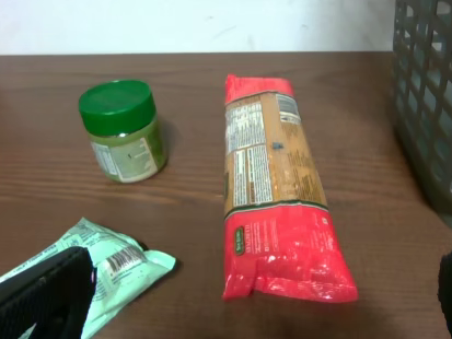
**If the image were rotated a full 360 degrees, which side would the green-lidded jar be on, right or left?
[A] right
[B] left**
[B] left

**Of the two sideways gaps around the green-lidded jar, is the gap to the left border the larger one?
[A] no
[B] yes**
[A] no

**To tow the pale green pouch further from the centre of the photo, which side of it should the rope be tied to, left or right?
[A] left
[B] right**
[A] left

